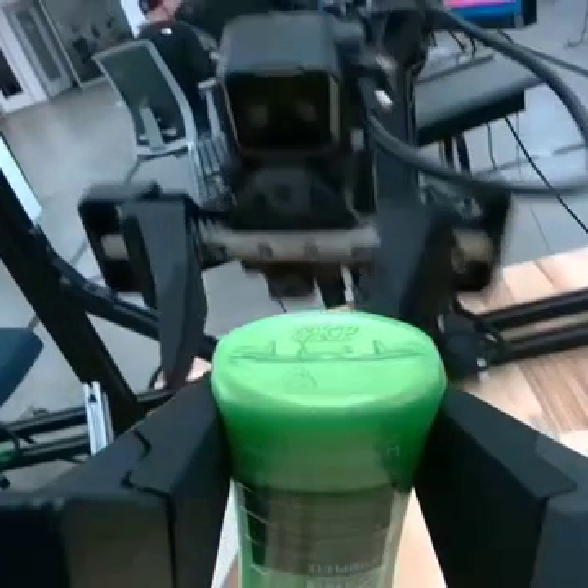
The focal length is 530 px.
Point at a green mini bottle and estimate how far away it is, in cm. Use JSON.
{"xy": [327, 378], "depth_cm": 8.3}
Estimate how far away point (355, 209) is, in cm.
23.9
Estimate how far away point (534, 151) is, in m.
2.97
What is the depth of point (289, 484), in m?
0.08
